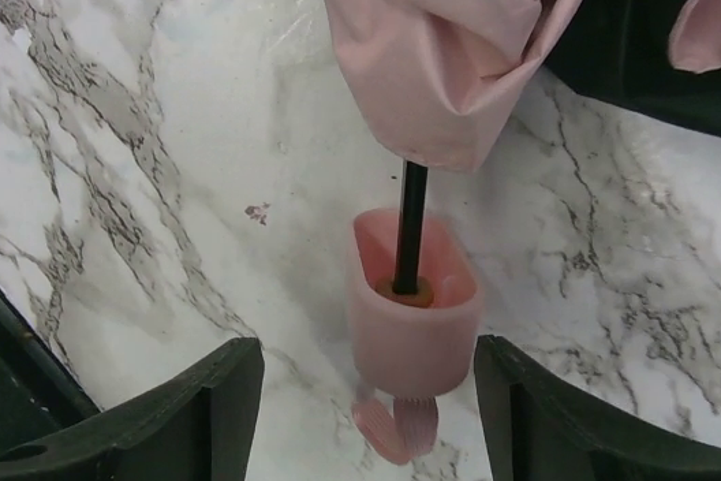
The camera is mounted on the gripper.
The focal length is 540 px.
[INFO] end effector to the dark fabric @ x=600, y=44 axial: 3 centimeters
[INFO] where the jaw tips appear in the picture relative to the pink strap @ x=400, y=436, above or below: above
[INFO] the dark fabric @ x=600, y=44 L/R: right
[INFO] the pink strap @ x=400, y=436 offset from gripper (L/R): right by 1 centimeter
